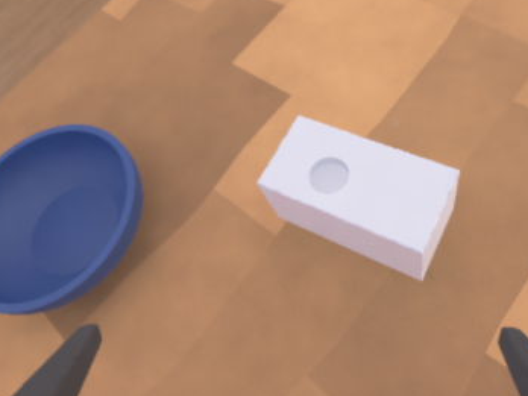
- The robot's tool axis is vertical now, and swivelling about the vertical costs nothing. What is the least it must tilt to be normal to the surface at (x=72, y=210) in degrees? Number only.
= 0
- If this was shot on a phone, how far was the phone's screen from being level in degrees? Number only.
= 30
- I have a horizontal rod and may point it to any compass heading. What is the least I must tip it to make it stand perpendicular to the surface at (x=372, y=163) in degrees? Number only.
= 90
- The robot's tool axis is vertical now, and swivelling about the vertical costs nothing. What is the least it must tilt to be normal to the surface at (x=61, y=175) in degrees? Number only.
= 33
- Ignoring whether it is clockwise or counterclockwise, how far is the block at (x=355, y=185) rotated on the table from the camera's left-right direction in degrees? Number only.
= 31
